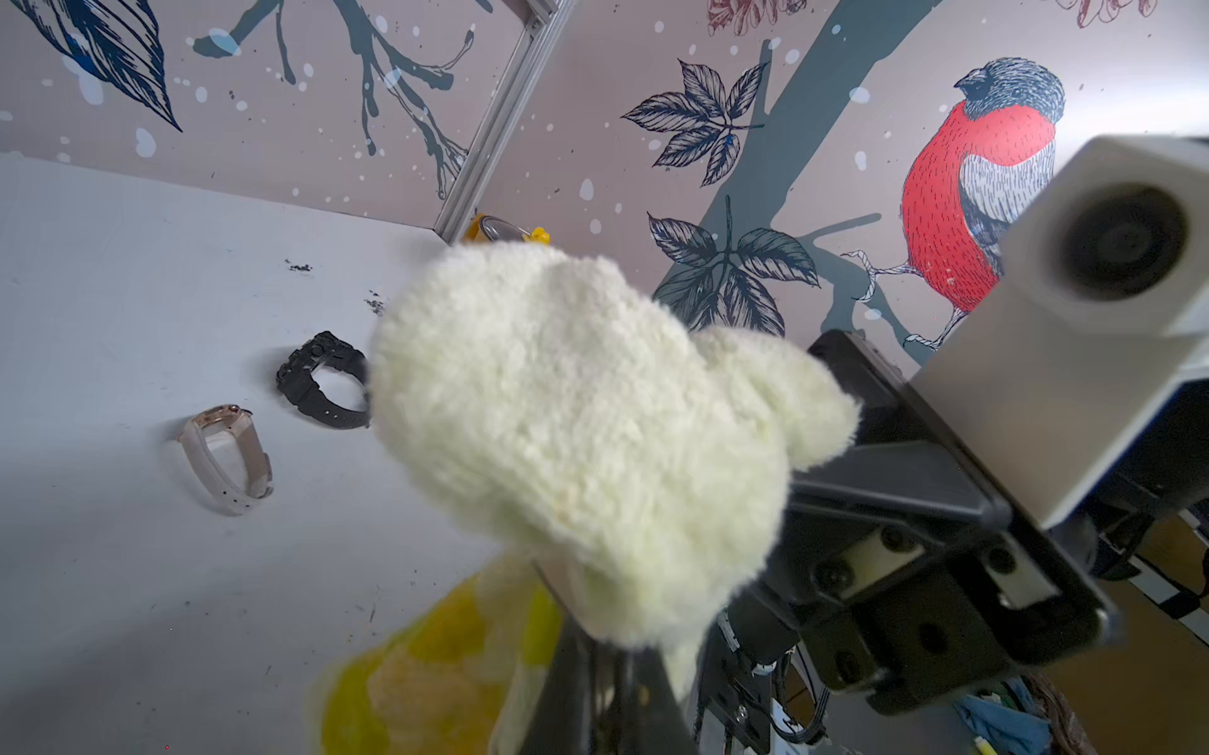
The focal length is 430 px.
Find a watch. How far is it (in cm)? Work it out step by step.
Pixel: (228, 418)
Endpoints: (206, 410), (254, 505)
Span in the image = sqrt((254 - 206)^2 + (505 - 410)^2) = 106 px
True span: about 6.5 cm
Distance = focal length * true span / span in the image = 430 * 6.5 / 106 = 26.4 cm
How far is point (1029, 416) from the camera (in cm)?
11.2
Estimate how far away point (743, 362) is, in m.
0.081
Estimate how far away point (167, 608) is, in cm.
21.7
